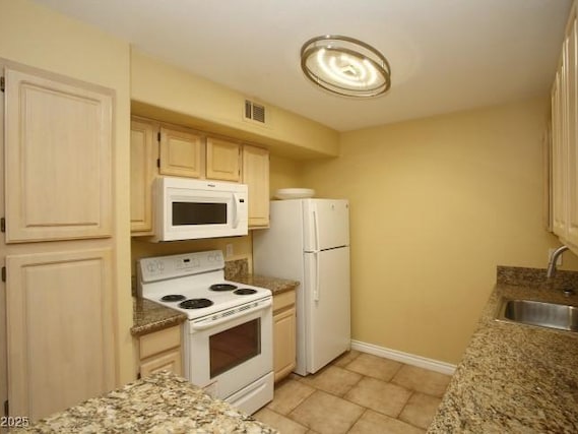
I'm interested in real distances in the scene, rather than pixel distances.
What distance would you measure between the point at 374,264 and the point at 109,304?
98.4 inches

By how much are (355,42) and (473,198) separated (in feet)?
6.59

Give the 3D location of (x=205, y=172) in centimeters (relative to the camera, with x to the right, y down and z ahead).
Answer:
(-65, -35, 251)

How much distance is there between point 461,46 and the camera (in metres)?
1.73

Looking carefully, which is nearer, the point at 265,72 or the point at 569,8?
the point at 569,8

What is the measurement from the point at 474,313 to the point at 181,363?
96.6 inches

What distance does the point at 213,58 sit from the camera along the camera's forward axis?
74.7 inches

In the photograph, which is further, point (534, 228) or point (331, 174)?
point (331, 174)

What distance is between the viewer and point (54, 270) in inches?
58.0

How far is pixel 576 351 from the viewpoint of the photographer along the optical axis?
4.43ft

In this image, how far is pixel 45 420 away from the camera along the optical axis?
817 mm

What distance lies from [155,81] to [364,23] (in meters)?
1.23

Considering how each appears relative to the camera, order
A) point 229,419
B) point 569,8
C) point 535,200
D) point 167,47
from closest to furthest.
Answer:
1. point 229,419
2. point 569,8
3. point 167,47
4. point 535,200

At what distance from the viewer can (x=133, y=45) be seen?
1758mm

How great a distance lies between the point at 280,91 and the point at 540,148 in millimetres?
2079

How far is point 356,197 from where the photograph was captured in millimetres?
3473

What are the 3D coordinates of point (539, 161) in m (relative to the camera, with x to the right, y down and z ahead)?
(1.98, -0.44, 2.47)

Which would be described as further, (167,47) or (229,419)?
(167,47)

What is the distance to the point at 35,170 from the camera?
1.41 metres

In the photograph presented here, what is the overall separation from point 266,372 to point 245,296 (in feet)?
2.17

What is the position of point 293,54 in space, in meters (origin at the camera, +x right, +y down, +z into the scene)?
(0.02, -0.94, 1.83)

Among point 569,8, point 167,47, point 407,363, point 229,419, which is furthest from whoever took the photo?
point 407,363

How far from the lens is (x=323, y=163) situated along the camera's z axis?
3.73 m
